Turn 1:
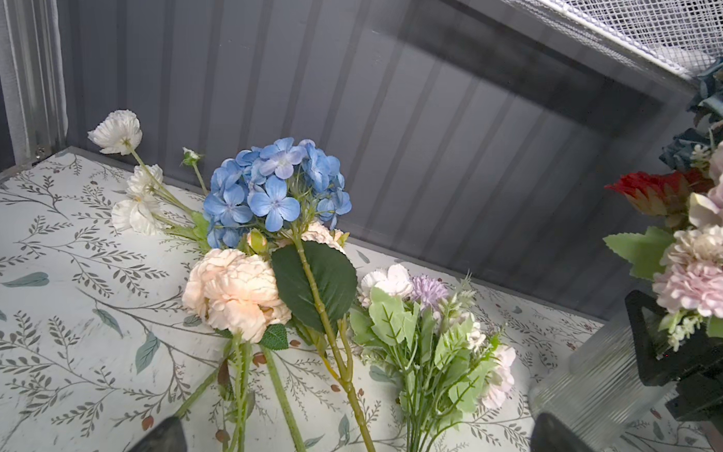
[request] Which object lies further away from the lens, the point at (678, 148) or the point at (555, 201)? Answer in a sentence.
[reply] I'd go with the point at (555, 201).
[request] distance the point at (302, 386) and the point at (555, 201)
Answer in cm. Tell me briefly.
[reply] About 47.2 centimetres, straight-line.
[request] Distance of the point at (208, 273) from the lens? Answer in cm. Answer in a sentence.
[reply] It's roughly 31.9 centimetres from the lens.
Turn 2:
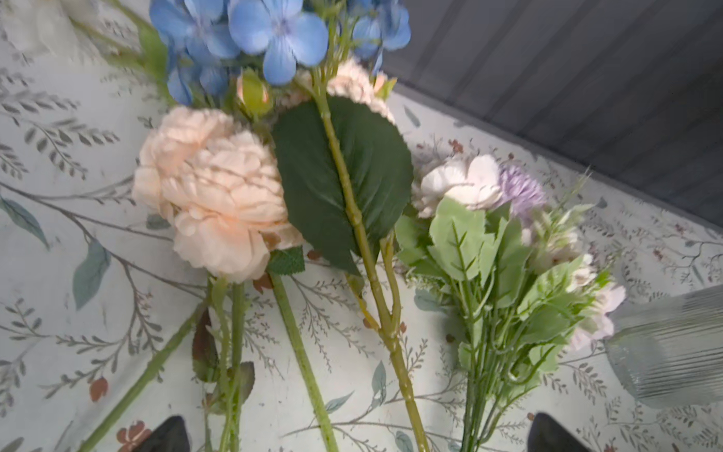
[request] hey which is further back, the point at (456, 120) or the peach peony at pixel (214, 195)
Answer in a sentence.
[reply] That's the point at (456, 120).
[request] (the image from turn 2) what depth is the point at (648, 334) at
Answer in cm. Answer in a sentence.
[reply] The depth is 30.5 centimetres.
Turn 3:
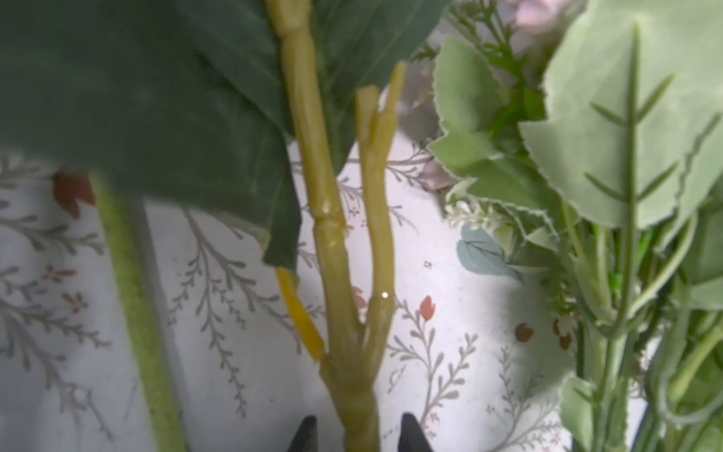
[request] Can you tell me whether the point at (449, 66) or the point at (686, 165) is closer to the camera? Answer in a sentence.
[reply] That would be the point at (686, 165).
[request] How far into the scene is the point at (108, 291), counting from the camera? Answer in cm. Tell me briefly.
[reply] Looks like 8.9 centimetres.
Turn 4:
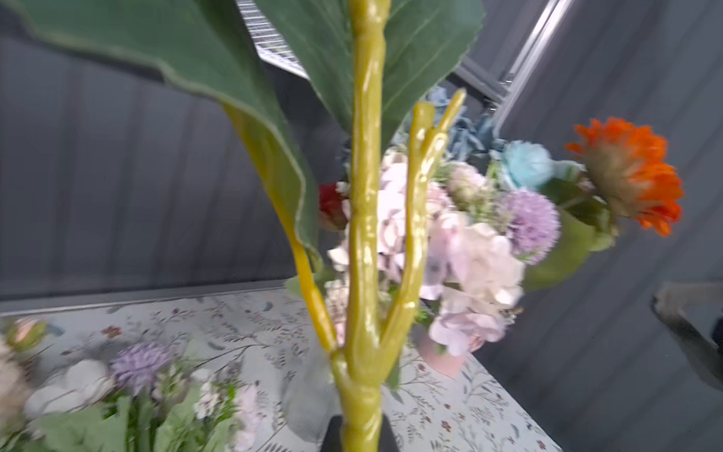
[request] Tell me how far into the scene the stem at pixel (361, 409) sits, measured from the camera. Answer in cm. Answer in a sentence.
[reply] That's 7.2 centimetres.
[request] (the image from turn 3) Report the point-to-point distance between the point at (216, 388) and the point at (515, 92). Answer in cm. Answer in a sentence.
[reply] It's about 11.3 centimetres.
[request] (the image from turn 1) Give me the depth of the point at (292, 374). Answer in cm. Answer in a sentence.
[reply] The point at (292, 374) sits about 33.7 centimetres away.
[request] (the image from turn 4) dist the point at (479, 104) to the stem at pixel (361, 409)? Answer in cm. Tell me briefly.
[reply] Straight line: 77.6 centimetres.
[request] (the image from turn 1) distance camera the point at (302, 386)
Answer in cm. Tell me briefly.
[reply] 33.1 centimetres, roughly.
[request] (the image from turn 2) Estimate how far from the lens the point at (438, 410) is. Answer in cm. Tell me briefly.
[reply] Looks like 24.2 centimetres.
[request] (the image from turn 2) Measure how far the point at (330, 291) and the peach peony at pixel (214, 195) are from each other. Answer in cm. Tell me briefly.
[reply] Roughly 11.8 centimetres in a straight line.
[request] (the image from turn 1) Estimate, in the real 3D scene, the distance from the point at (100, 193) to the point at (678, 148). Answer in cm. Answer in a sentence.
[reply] I get 64.9 centimetres.
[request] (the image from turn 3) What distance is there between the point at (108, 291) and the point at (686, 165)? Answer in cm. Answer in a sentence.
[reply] The distance is about 13.9 centimetres.
